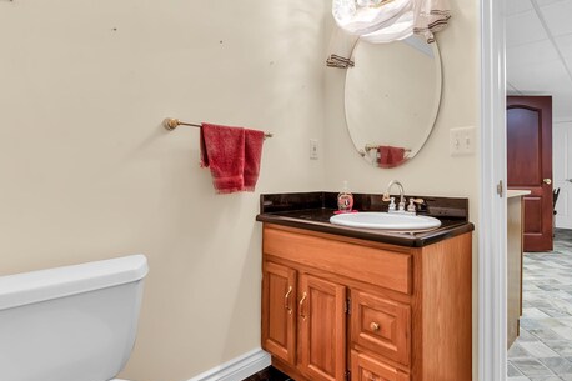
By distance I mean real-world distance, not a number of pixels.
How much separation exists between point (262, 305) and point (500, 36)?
5.75ft

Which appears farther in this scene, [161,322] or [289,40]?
[289,40]

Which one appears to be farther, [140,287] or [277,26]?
[277,26]

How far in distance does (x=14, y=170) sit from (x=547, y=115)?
16.8 feet

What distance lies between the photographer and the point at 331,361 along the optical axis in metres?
1.50

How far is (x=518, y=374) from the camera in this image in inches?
68.3

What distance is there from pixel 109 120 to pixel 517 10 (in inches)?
103

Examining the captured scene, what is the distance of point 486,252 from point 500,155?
0.43m

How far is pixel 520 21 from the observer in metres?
2.29

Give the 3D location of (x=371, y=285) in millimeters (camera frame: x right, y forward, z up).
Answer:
(337, 1312, -363)

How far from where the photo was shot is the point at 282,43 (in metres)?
1.94

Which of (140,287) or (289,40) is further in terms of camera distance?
(289,40)

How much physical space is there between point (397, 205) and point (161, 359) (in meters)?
1.29

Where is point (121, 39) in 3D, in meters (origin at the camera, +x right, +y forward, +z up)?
(-0.64, 1.42, 0.61)

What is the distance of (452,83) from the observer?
150 centimetres

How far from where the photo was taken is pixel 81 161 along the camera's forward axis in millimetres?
1359

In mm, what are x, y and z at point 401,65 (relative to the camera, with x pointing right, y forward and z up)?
(631, 1735, 680)

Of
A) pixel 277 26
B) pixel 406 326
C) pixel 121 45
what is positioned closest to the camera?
pixel 406 326

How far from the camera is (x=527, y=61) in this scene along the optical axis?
309 cm

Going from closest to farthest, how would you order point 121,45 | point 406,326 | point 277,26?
1. point 406,326
2. point 121,45
3. point 277,26

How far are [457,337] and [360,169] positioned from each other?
0.99 metres

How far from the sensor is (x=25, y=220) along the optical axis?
50.2 inches

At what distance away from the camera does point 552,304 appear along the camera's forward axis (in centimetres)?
258
